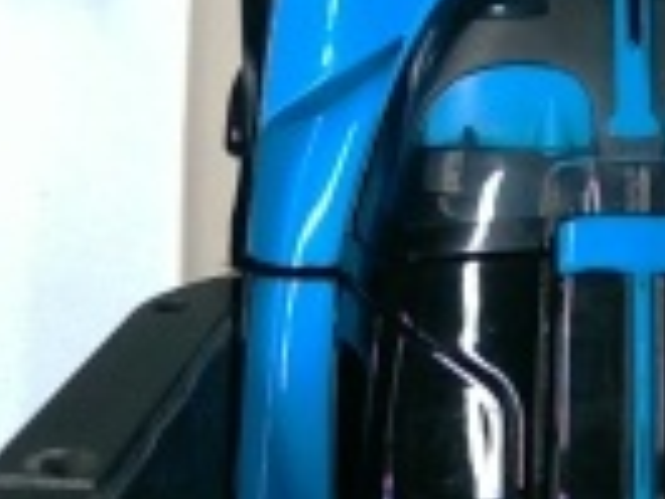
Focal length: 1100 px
1. I'd like the distance from the camera to the surface at (x=158, y=370). In inches, please. Write numbers in words.
Three inches
2. From where this photo was taken, how far away is the surface at (x=133, y=108)? In inches, please. Write numbers in words.
Thirteen inches
3. For this image, determine the depth of the surface at (x=486, y=481). In inches, please. Write numbers in words.
Three inches
4. How far apart, point to point, are the surface at (x=158, y=370) and the surface at (x=138, y=88)? In inches, please. Write numbers in words.
Ten inches
